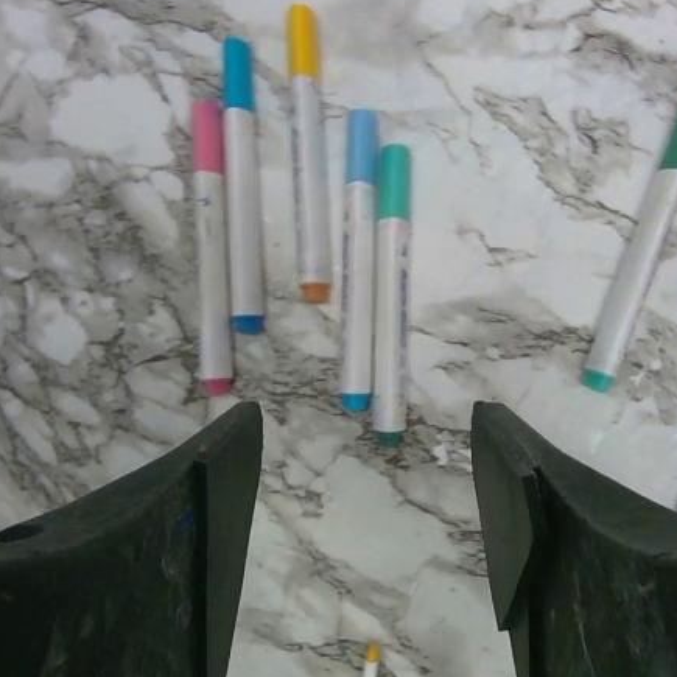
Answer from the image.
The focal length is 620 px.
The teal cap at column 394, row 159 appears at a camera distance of 249 mm.
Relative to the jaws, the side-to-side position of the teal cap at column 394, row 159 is 9 mm right.
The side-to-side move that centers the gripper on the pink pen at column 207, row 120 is 69 mm left.
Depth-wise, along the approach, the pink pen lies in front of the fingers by 153 mm.
